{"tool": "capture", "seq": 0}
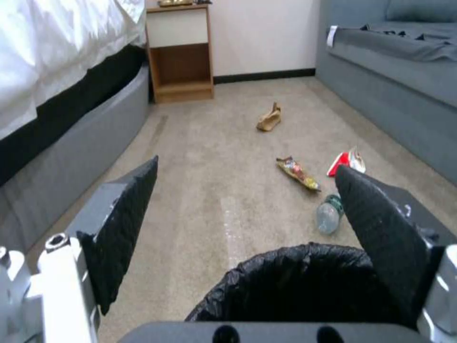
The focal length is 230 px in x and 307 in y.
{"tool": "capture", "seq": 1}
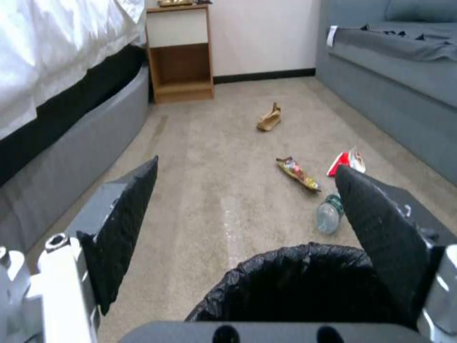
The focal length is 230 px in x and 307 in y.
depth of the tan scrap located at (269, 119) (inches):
46
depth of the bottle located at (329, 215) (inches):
24
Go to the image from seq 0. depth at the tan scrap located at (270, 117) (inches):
46
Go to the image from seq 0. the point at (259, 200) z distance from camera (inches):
30
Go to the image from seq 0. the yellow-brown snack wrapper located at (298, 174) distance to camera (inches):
33
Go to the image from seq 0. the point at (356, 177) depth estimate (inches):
5
